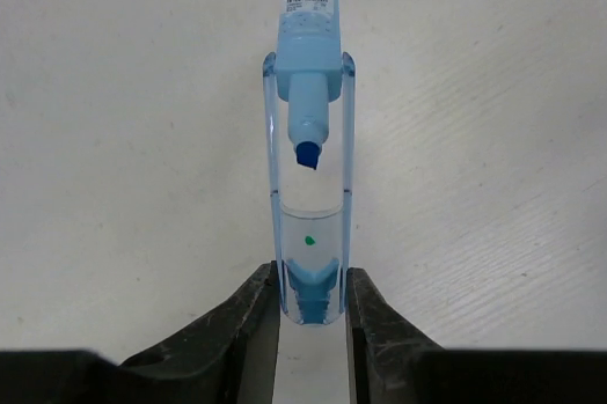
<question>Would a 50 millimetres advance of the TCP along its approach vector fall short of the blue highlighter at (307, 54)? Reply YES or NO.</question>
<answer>NO</answer>
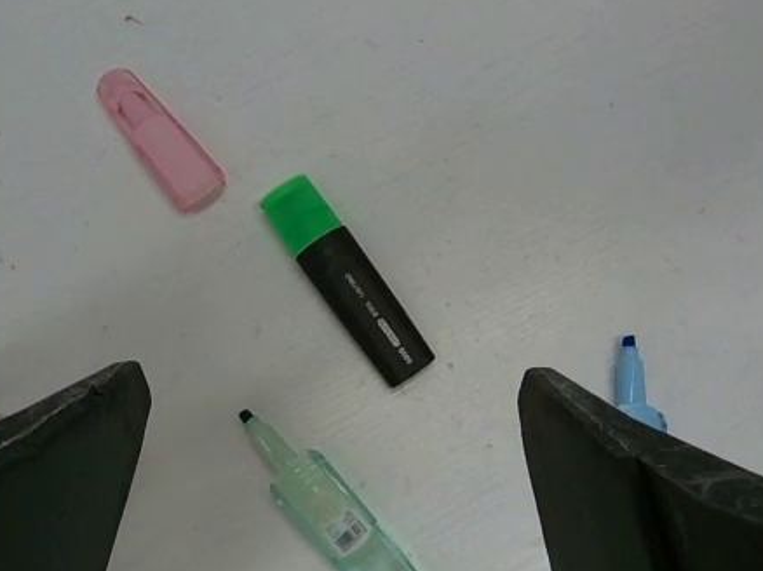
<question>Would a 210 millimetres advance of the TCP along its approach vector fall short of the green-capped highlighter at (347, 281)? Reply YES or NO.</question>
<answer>NO</answer>
